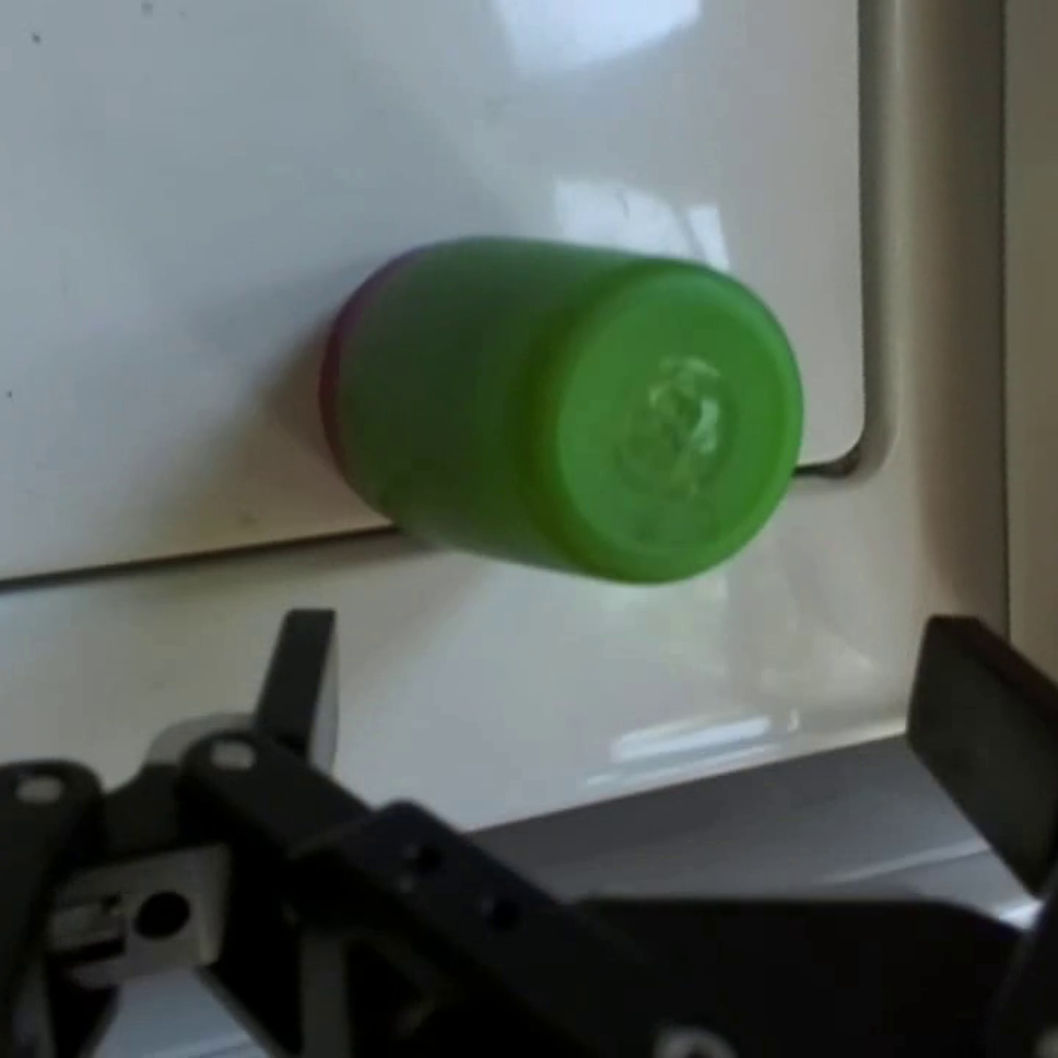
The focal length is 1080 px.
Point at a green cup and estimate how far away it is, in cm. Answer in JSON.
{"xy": [559, 404], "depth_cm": 17.4}
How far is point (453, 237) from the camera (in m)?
0.267
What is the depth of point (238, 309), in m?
0.254
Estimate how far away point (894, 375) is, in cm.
31.6
